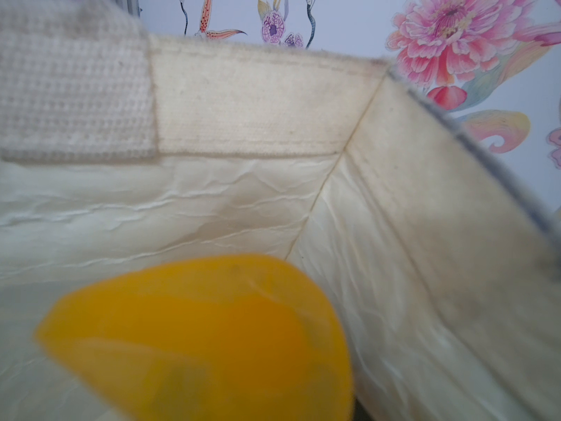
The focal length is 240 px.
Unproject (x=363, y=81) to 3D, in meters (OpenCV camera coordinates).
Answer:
(0.021, -0.031, 0.062)

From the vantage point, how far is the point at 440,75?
0.30 meters

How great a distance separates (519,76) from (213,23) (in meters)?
0.40

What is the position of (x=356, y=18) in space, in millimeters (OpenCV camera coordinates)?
(92, -223, 298)

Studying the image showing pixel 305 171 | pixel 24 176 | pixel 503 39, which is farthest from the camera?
pixel 503 39

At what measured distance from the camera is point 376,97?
6.3cm

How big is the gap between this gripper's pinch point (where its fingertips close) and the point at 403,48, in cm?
34.3

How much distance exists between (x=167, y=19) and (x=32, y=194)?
468 millimetres

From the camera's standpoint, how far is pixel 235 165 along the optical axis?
0.07m

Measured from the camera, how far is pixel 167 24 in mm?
383

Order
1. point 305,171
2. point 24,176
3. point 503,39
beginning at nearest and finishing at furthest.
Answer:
point 24,176, point 305,171, point 503,39

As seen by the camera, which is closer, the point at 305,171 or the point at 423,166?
the point at 423,166

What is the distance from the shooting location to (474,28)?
0.889 feet

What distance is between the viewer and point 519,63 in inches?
10.77

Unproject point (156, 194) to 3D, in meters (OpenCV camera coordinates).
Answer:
(-0.039, -0.005, 0.069)

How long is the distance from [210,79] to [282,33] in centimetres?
34.2

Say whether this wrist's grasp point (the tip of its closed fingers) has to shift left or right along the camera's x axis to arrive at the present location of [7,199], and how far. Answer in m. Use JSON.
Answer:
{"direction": "left", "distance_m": 0.056}

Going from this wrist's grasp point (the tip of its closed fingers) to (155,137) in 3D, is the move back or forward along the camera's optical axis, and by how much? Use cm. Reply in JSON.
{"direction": "back", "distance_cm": 4.0}

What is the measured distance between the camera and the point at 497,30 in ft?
0.88

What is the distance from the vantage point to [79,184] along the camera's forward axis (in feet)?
0.19

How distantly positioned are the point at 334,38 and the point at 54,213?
35.8 cm

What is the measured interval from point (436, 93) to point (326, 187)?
309mm

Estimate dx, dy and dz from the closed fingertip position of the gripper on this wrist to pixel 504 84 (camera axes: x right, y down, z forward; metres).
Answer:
(0.254, -0.177, 0.189)

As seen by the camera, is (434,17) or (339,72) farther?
(434,17)

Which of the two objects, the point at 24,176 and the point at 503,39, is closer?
the point at 24,176

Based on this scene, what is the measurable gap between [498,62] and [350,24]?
0.16 m

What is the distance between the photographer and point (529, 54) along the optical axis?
268mm
